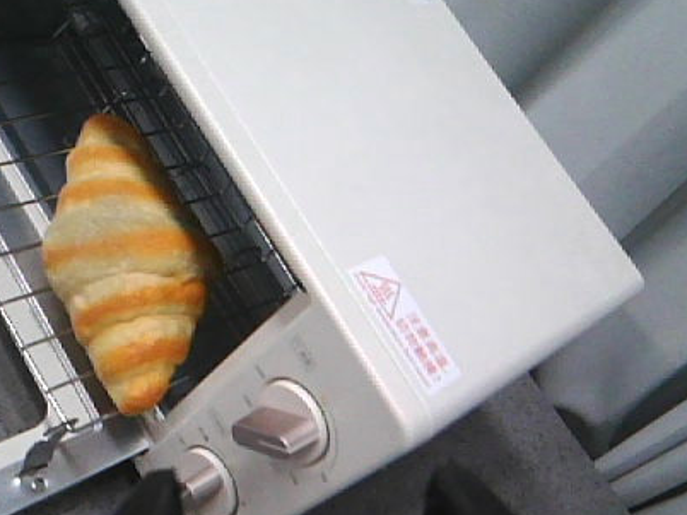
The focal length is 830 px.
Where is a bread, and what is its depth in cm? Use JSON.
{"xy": [127, 259], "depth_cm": 36.9}
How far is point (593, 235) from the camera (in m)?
0.433
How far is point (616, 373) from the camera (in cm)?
67.1
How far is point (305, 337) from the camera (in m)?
0.315
